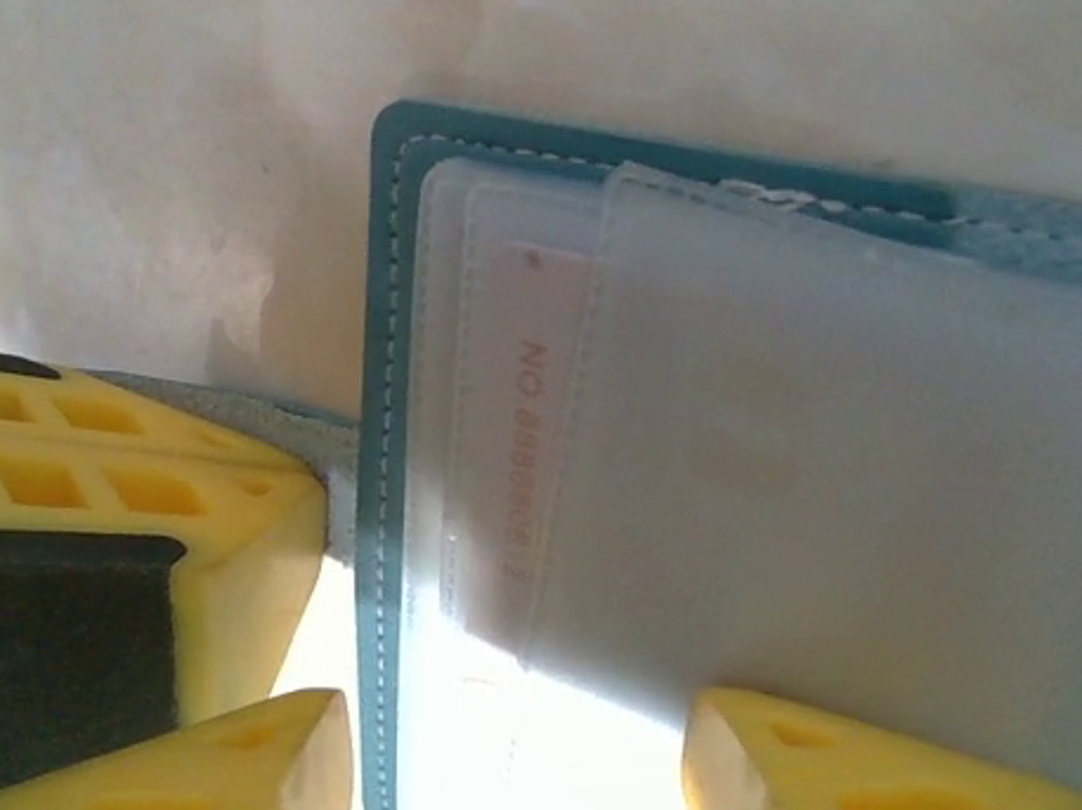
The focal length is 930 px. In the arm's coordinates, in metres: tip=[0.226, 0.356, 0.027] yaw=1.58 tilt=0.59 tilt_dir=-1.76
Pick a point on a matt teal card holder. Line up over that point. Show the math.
Matt teal card holder: pixel (383, 515)
Going straight down, the gripper lands at: (567, 687)
Offset right in the picture ~ -0.027 m
Offset up in the picture ~ 0.012 m
Picture right, in the arm's axes = (cos(yaw), sin(yaw)) = (cos(1.58), sin(1.58)) = (-0.009, 1.000)
Picture up, in the arm's axes = (-sin(yaw), cos(yaw)) = (-1.000, -0.009)
Move = offset right * picture right + offset up * picture up = -0.027 * (-0.009, 1.000) + 0.012 * (-1.000, -0.009) = (-0.012, -0.027) m
New position = tip + move = (0.226, 0.356) + (-0.012, -0.027) = (0.214, 0.329) m
Length of the move = sqrt((-0.012)**2 + (-0.027)**2) = 0.030 m
Lined up already (within 0.02 m)? 0.030 >= 0.02, so no
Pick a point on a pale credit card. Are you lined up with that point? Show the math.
Pale credit card: pixel (525, 397)
Going straight down, the gripper lands at: (567, 687)
Offset right in the picture ~ -0.006 m
Offset up in the picture ~ 0.032 m
Picture right, in the arm's axes = (cos(yaw), sin(yaw)) = (cos(1.58), sin(1.58)) = (-0.009, 1.000)
Picture up, in the arm's axes = (-sin(yaw), cos(yaw)) = (-1.000, -0.009)
Move = offset right * picture right + offset up * picture up = -0.006 * (-0.009, 1.000) + 0.032 * (-1.000, -0.009) = (-0.032, -0.006) m
New position = tip + move = (0.226, 0.356) + (-0.032, -0.006) = (0.194, 0.350) m
Length of the move = sqrt((-0.032)**2 + (-0.006)**2) = 0.033 m
Lined up (within 0.02 m)? 0.033 >= 0.02, so no
